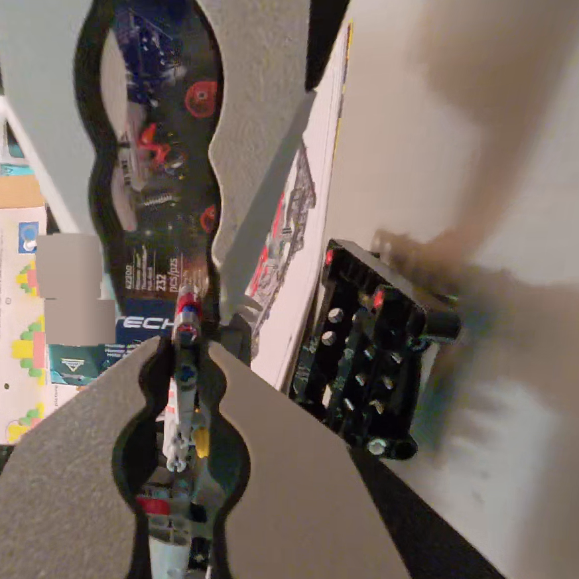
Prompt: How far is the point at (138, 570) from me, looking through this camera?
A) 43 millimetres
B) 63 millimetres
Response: B

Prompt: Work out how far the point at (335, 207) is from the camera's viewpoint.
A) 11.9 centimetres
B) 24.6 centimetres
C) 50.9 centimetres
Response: B

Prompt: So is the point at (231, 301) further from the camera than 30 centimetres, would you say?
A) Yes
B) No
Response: B

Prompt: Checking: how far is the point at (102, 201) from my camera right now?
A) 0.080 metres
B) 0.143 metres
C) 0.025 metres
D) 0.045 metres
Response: B

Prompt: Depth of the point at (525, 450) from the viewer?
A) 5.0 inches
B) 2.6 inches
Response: A

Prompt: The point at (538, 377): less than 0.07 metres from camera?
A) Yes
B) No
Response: B

